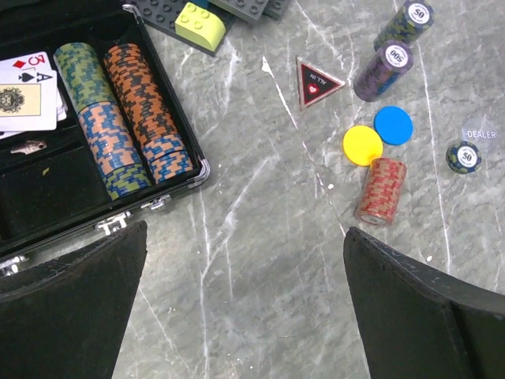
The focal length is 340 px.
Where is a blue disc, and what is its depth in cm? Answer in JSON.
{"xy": [392, 118], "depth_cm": 41.7}
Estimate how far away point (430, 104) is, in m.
0.438
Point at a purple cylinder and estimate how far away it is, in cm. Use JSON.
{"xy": [392, 61], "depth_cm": 36.2}
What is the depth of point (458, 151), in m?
0.415
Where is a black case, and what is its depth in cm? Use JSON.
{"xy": [39, 207], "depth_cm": 32.7}
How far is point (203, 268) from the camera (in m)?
0.350
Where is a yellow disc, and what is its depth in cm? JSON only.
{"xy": [362, 142], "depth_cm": 40.4}
